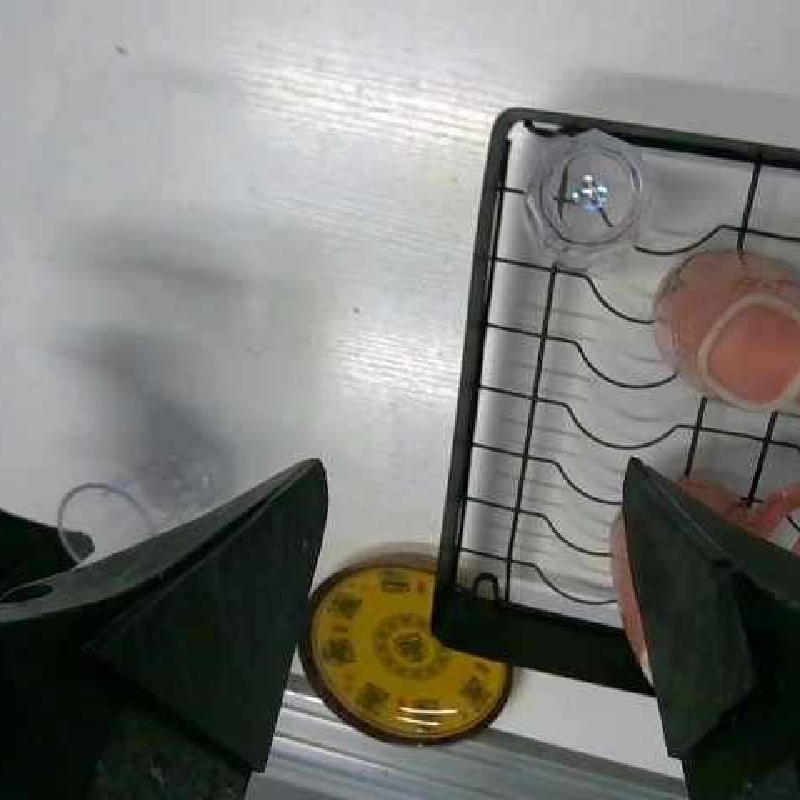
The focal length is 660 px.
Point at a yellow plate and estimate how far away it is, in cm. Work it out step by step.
Location: (384, 674)
Opposite edges: (330, 576), (459, 738)
Apparent size = sqrt((459 - 330)^2 + (738 - 576)^2) = 207 px
Physical size: about 14.7 cm
Depth = focal length * physical size / apparent size = 660 * 14.7 / 207 = 46.9 cm
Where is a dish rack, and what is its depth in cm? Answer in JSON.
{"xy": [569, 390], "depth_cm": 36.8}
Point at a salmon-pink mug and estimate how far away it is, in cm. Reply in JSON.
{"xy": [799, 495], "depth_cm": 32.7}
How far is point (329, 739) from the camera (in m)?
0.495
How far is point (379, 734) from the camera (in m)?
0.467
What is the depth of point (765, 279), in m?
0.256
